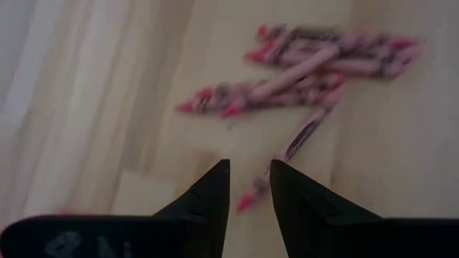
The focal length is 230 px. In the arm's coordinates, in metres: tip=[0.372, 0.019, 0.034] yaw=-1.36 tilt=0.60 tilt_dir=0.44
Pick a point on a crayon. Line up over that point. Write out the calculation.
Crayon: at (285, 153)
Where the gripper would land: (256, 175)
Offset right in the picture ≈ 0.018 m
Offset up in the picture ≈ 0.013 m
Picture right, in the arm's axes = (cos(yaw), sin(yaw)) = (cos(-1.36), sin(-1.36)) = (0.209, -0.978)
Picture up, in the arm's axes = (-sin(yaw), cos(yaw)) = (0.978, 0.209)
Move = offset right * picture right + offset up * picture up = 0.018 * (0.209, -0.978) + 0.013 * (0.978, 0.209) = (0.016, -0.015) m
New position = tip + move = (0.372, 0.019) + (0.016, -0.015) = (0.388, 0.004) m
Distance to move = sqrt(0.016^2 + (-0.015)^2) = 0.022 m
Lined up before the move (within 0.02 m)? 0.022 >= 0.02, so no
